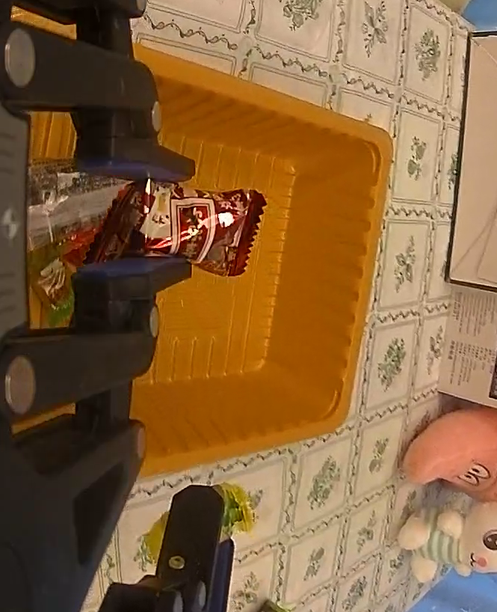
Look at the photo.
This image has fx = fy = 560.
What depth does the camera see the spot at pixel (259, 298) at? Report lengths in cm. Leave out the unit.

40.7

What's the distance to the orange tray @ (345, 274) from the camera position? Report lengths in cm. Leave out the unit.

38.3

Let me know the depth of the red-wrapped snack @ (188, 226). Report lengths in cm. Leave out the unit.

15.4

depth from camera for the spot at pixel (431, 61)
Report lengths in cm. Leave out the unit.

47.9

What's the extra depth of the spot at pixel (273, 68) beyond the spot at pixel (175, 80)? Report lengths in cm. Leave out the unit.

11.3

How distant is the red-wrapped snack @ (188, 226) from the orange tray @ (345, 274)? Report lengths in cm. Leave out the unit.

24.4

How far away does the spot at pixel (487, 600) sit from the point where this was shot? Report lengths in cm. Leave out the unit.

81.9

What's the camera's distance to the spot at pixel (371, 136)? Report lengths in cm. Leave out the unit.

35.0

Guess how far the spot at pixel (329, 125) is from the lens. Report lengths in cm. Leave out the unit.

32.2

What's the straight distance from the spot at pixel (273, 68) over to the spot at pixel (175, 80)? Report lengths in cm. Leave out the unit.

13.7

